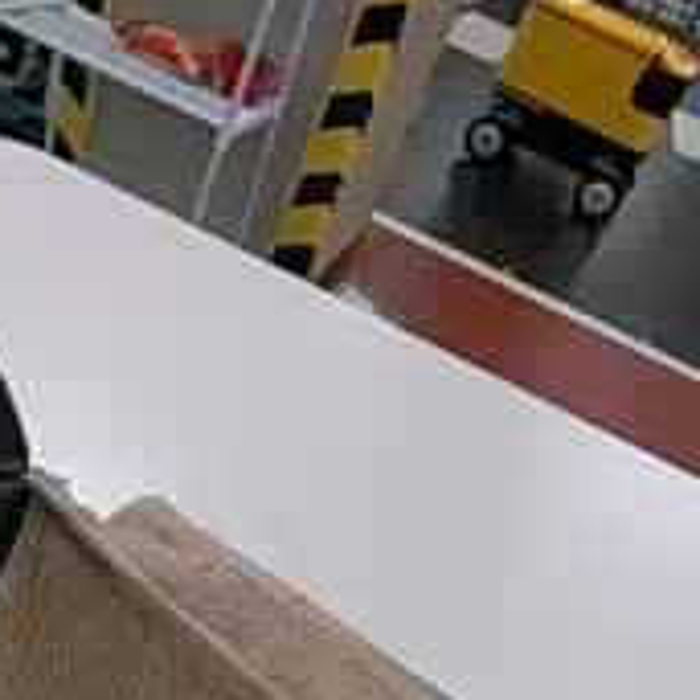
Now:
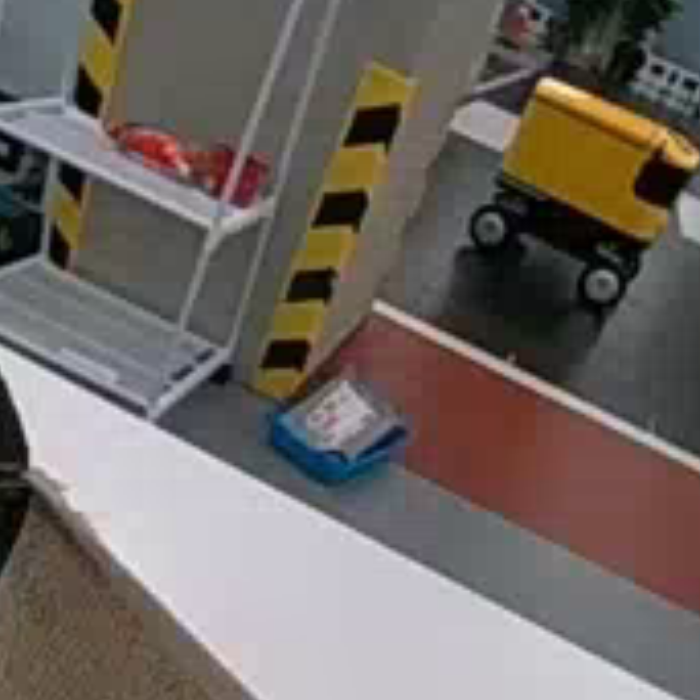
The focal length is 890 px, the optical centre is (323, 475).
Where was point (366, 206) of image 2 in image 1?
[372, 109]
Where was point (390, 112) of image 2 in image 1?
[398, 10]
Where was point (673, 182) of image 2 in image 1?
[670, 93]
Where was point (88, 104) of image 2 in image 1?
[90, 2]
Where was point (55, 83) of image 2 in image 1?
out of view
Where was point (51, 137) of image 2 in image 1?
[57, 34]
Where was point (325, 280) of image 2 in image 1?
[329, 185]
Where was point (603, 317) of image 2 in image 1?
[598, 230]
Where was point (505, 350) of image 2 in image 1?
[503, 262]
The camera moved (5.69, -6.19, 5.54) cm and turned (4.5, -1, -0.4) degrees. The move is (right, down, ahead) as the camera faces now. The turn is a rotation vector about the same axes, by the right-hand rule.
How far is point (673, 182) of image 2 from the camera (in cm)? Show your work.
In image 1: (670, 93)
Lens distortion: small
Corrected for the turn = (670, 93) rotated by (-4.5, 1, 0.4) degrees = (680, 173)
Shift in y = 173 - 182 = -9 px, too small to triangulate
Depth by eye ≈ 350.7 cm
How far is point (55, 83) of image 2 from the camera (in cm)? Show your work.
In image 1: out of view, so can't triangulate
Depth by eye ≈ 201.3 cm
